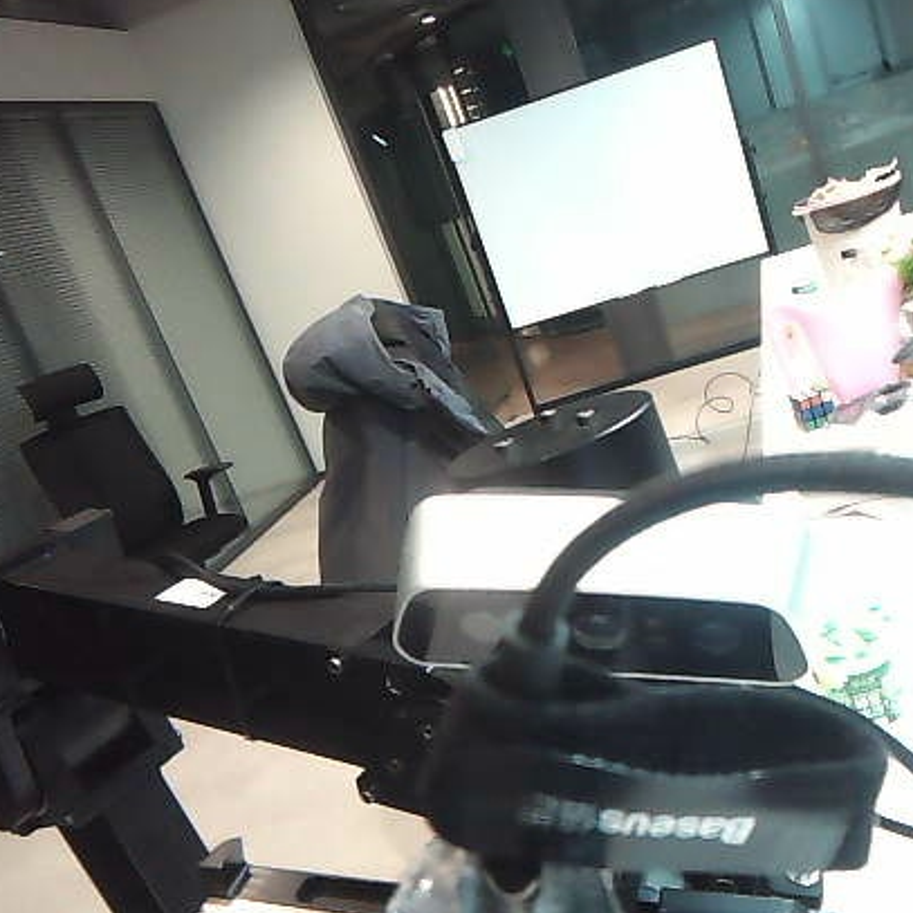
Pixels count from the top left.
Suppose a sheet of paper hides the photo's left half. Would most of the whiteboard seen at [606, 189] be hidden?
no
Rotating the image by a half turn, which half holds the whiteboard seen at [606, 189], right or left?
left
